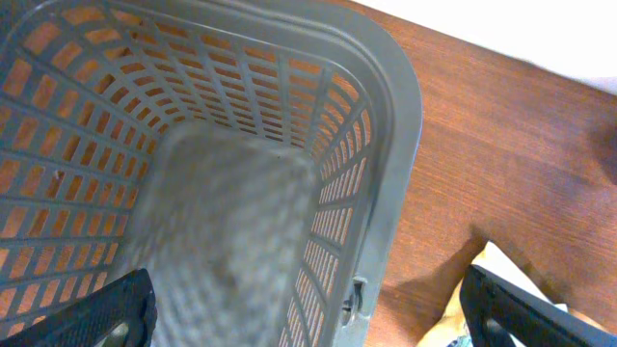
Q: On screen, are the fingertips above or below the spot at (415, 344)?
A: above
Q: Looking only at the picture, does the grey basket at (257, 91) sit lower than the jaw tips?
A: no
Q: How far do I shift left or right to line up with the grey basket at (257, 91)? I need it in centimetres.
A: 5.0 centimetres to the left
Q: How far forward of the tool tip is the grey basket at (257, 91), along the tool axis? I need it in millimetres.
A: 238 millimetres
